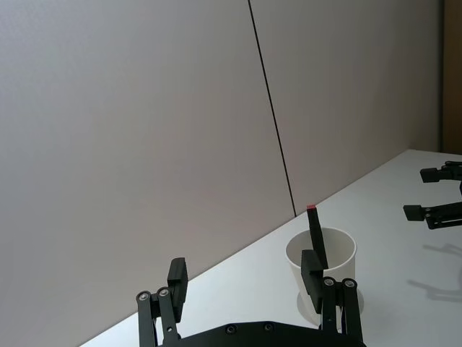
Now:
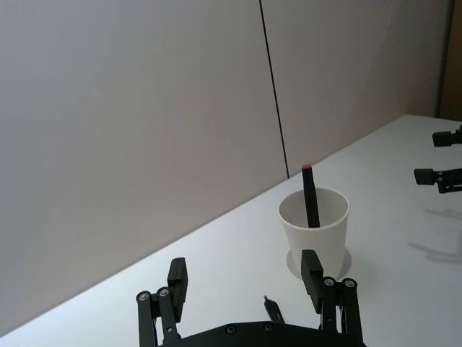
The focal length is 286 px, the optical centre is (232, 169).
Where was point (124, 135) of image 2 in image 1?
[133, 180]
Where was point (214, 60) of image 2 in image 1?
[217, 107]
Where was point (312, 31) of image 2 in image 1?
[309, 77]
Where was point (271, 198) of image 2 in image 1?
[277, 239]
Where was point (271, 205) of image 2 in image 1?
[278, 247]
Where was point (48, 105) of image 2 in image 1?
[62, 155]
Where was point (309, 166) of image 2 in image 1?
[313, 207]
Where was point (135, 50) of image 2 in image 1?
[144, 102]
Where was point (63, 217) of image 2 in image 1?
[71, 263]
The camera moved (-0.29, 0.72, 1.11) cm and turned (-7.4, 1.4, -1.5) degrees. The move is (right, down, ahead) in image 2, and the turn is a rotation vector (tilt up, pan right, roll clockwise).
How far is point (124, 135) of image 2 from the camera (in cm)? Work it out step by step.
In image 1: (133, 180)
Lens distortion: small
With the camera's turn undone = (133, 180) rotated by (7.4, -1.4, 1.5) degrees = (125, 140)
Shift in y = 140 - 135 = 5 px, too small to triangulate
Estimated depth ~ 44.3 cm
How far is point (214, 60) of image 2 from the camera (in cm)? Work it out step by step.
In image 1: (217, 107)
Lens distortion: small
With the camera's turn undone = (217, 107) rotated by (7.4, -1.4, 1.5) degrees = (211, 66)
Shift in y = 66 - 60 = 6 px, too small to triangulate
Estimated depth ~ 48.0 cm
